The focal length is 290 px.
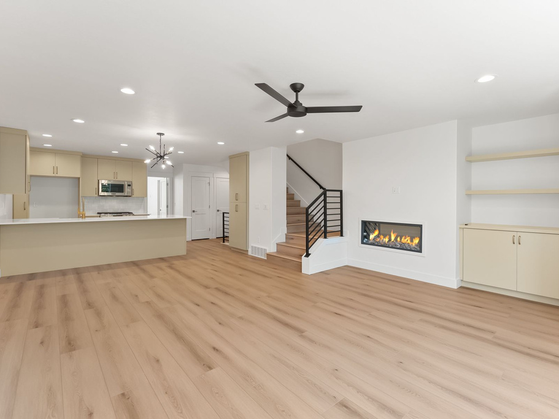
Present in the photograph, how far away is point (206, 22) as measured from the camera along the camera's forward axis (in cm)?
191

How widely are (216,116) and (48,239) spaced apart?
12.4 ft

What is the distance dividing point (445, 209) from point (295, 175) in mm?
4395

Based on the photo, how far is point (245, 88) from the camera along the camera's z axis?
299 cm

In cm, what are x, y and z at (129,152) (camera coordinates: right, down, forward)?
(-361, -138, 698)

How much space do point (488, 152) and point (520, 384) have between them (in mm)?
3455

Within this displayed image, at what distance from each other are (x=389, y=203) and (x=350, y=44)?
326 cm

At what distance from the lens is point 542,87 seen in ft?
9.41

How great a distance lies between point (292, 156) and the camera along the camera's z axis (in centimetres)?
784

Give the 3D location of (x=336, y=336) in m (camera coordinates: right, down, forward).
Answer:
(0.54, 1.19, 2.68)

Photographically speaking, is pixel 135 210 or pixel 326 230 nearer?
pixel 326 230

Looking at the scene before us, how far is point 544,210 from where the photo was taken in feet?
12.5

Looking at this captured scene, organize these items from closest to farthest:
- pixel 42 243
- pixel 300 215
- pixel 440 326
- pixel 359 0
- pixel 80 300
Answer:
pixel 359 0
pixel 440 326
pixel 80 300
pixel 42 243
pixel 300 215

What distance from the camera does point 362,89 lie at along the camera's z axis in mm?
3018

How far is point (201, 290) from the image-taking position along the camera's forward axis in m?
4.07

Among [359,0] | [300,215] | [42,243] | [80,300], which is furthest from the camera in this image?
[300,215]

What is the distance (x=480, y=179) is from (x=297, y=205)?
429 cm

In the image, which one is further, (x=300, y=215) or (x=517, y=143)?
(x=300, y=215)

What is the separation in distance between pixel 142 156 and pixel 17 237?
11.0 feet

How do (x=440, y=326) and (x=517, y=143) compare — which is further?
(x=517, y=143)

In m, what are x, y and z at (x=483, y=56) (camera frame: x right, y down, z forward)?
(1.67, -1.25, 2.30)

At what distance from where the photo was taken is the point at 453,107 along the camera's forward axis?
3.48 metres

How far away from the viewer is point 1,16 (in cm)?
188
